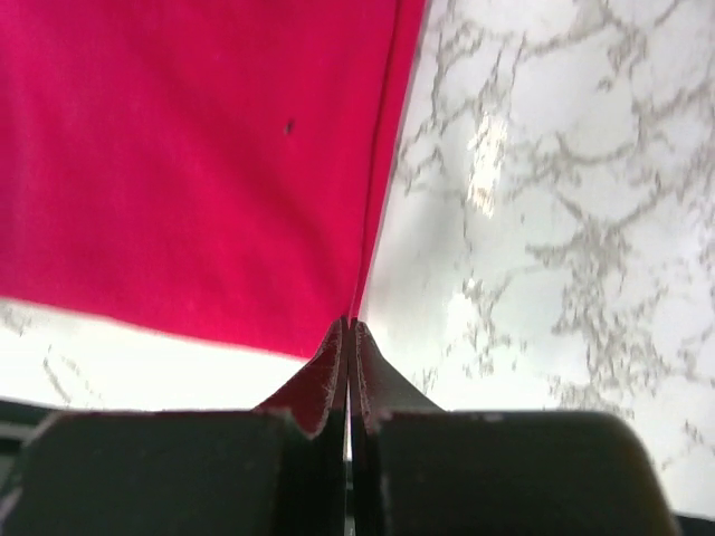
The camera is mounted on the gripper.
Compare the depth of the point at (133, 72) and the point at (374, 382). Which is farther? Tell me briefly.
The point at (133, 72), I'd say.
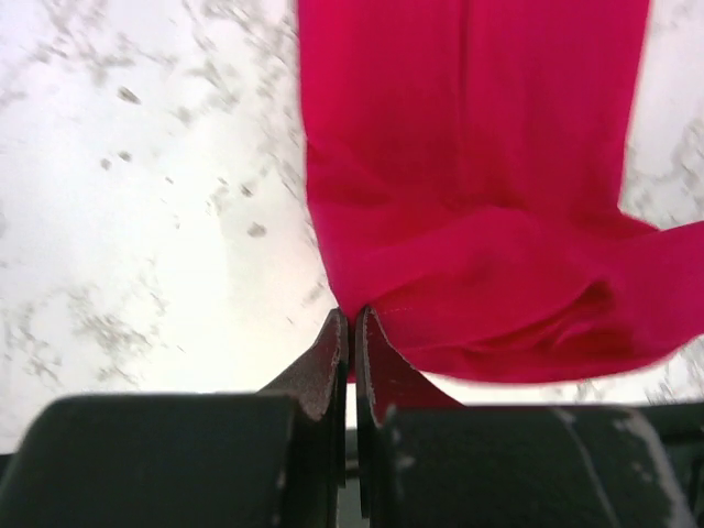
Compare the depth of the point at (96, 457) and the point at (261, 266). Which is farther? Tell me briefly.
The point at (261, 266), I'd say.
